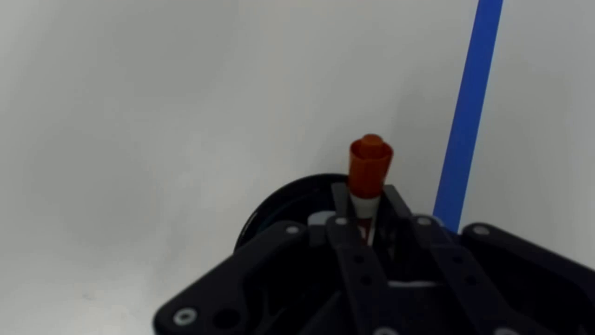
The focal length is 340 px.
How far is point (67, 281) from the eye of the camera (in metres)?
0.239

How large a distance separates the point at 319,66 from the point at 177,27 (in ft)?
0.397

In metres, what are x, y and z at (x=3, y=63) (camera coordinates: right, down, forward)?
(-0.226, -0.080, 0.260)

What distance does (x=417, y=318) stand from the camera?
0.276 feet

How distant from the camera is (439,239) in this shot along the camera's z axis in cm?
11.5

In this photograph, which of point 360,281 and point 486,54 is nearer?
point 360,281

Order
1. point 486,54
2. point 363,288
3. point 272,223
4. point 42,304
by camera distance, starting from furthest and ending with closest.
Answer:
1. point 486,54
2. point 42,304
3. point 272,223
4. point 363,288

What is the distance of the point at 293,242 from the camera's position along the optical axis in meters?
0.114

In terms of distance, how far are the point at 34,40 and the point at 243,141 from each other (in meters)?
0.180

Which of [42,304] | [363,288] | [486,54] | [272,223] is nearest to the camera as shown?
[363,288]

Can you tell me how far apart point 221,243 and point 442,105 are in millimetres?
216

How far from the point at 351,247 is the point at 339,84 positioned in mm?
208

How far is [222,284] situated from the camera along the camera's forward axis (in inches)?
3.68

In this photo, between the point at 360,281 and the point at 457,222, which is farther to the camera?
the point at 457,222

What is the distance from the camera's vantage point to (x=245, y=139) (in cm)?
27.1

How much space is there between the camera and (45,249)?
241 millimetres

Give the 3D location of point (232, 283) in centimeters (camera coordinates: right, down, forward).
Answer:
(-1.8, 3.1, 9.3)

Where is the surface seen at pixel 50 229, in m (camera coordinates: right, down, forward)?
(-0.177, 0.043, 0.243)

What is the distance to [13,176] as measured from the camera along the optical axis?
0.811 feet

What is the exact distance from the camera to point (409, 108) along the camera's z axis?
11.43 inches

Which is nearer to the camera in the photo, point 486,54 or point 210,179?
point 210,179

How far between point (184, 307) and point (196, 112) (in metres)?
0.208

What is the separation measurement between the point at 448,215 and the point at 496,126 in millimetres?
91
